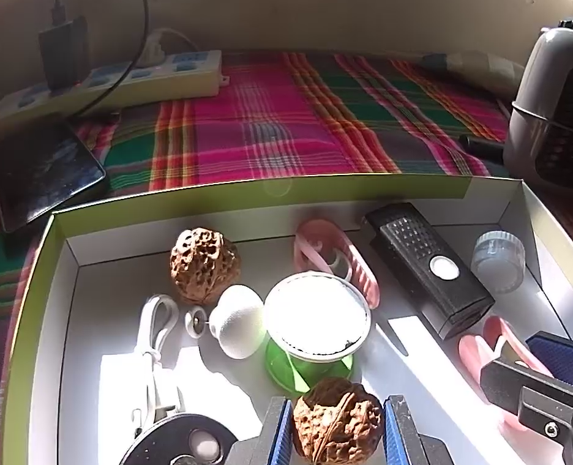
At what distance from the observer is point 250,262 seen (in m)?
0.172

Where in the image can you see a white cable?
(157, 336)

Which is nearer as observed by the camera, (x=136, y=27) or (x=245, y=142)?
(x=245, y=142)

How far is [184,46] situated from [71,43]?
0.464ft

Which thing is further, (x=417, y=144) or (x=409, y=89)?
(x=409, y=89)

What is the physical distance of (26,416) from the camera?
3.61 inches

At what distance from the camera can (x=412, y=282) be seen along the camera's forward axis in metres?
0.149

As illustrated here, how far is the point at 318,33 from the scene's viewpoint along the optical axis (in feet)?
1.444

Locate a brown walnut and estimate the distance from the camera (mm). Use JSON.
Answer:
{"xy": [338, 425], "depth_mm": 96}

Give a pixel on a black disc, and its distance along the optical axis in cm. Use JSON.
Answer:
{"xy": [179, 459], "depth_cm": 8.3}

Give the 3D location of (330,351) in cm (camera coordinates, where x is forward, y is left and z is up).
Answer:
(10.7, -1.3, -3.5)

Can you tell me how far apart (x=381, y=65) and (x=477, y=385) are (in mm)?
418

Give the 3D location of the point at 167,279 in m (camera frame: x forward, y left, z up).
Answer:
(0.164, 0.054, -0.019)

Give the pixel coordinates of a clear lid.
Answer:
(500, 261)

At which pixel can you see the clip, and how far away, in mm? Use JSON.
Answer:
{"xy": [479, 355], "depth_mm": 127}

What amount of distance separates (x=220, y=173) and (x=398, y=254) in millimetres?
122

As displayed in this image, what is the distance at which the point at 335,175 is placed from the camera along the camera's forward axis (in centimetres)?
16.8

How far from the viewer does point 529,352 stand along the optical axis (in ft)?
0.403

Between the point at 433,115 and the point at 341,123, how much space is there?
0.342 feet

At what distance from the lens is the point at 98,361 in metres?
0.132

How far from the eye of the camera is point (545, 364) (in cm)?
12.0

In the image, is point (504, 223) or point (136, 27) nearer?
point (504, 223)
